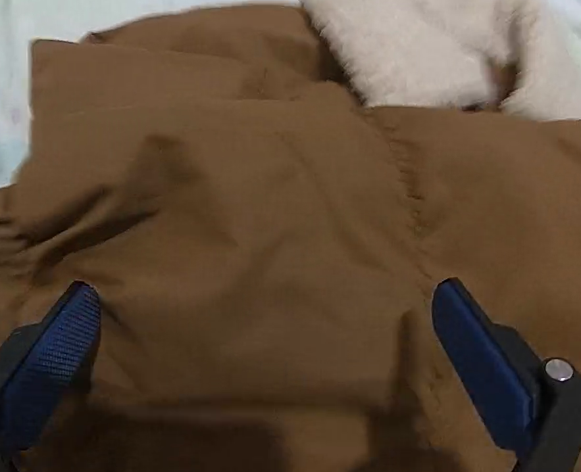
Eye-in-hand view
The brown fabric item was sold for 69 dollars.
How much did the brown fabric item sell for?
The brown fabric item sold for 69 dollars.
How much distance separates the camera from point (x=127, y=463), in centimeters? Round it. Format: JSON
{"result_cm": 11}
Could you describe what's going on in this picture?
A gripper with two blue-padded fingers is positioned over a rumpled piece of brown fabric that looks like a garment. Some fluffy, cream-coloured material shows at the top, and a pale surface is visible behind it.
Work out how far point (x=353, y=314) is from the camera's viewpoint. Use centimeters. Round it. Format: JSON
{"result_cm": 13}
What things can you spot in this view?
Brown fabric, fluffy cream material, two gripper fingers, pale surface
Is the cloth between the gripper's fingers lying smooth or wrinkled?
Wrinkled and bunched up
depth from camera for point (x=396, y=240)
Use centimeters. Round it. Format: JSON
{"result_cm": 14}
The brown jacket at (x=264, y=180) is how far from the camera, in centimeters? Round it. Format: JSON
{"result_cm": 13}
